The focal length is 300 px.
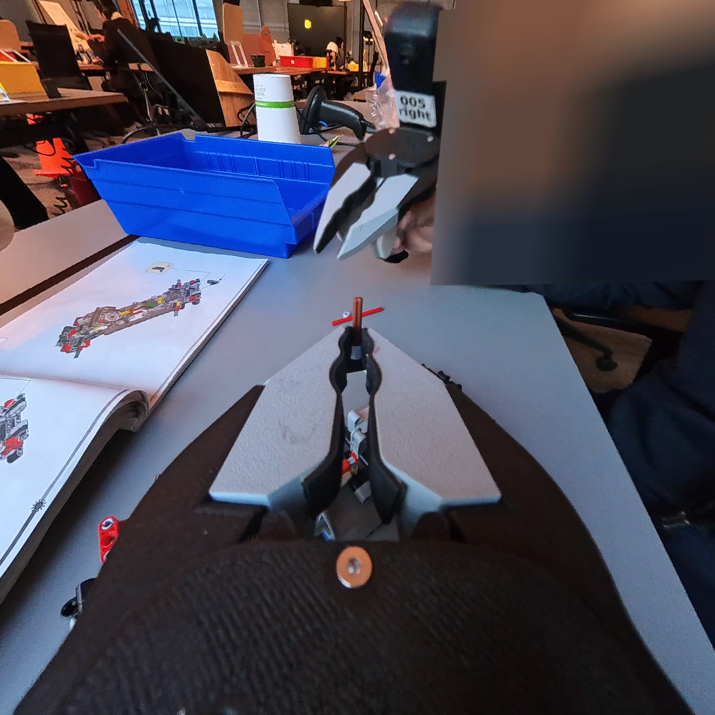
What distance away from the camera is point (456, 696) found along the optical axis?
38mm

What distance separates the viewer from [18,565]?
0.149 m

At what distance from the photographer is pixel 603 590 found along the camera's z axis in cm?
5.1

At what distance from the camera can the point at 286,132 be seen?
0.551 meters

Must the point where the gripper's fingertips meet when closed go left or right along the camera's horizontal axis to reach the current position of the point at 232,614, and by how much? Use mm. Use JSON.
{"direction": "left", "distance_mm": 18}

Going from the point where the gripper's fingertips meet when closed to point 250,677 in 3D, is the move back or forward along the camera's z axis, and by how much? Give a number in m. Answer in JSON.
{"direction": "back", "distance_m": 0.113}

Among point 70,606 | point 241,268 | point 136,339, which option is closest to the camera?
point 70,606

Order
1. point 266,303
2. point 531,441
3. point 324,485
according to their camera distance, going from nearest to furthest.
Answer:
point 324,485 → point 531,441 → point 266,303

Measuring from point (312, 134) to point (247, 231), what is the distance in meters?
0.520

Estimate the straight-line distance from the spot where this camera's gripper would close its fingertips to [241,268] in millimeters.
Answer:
300

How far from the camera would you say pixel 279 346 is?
294 mm

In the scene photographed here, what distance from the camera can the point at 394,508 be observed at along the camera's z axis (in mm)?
76

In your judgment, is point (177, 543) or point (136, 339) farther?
point (136, 339)

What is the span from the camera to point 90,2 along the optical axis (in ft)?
13.634

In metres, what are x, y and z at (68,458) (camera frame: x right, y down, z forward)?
(-0.168, 0.059, 0.175)

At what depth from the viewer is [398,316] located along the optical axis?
33.7 centimetres

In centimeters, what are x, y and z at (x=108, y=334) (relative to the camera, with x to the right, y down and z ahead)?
(-23.7, -2.1, 28.6)

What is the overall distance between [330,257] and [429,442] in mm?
398

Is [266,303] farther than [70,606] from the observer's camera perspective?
Yes

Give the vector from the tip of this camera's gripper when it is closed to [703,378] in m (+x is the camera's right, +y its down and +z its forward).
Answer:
(0.265, 0.031, 0.078)

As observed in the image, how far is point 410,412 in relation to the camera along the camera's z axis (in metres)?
0.085

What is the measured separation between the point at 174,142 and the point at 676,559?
0.790 metres

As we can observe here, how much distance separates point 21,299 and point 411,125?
452 millimetres

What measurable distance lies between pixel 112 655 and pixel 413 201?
0.286m

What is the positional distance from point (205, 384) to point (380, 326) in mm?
178

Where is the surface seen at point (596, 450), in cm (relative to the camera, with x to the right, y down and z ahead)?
(18.0, 7.0, 22.6)
